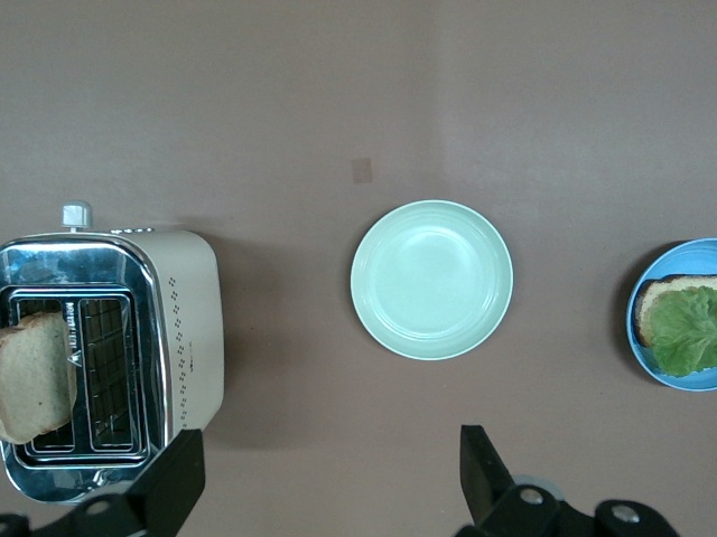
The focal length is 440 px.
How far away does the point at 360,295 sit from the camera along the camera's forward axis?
0.536m

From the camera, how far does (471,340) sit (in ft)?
1.791

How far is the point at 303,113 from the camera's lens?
1.722 feet

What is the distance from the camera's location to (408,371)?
0.568 meters

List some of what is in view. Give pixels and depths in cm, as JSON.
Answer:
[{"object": "toaster", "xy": [106, 347], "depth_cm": 40.8}]

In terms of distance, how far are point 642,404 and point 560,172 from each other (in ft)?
1.088

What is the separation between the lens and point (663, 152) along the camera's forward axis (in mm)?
538

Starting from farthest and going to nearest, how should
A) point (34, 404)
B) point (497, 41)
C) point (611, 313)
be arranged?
point (611, 313), point (497, 41), point (34, 404)

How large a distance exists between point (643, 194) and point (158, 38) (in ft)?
2.050

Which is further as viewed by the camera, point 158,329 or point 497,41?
point 497,41

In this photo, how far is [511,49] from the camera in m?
0.519

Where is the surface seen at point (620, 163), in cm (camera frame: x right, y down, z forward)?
(32.3, -13.7, 53.9)

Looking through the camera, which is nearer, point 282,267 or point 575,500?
point 282,267

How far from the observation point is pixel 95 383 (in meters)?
0.392

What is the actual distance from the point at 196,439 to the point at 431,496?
1.748 feet

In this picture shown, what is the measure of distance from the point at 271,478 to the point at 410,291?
1.038 ft

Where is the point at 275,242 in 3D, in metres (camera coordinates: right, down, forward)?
(-0.109, -0.039, 0.544)

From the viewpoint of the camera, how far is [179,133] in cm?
52.5
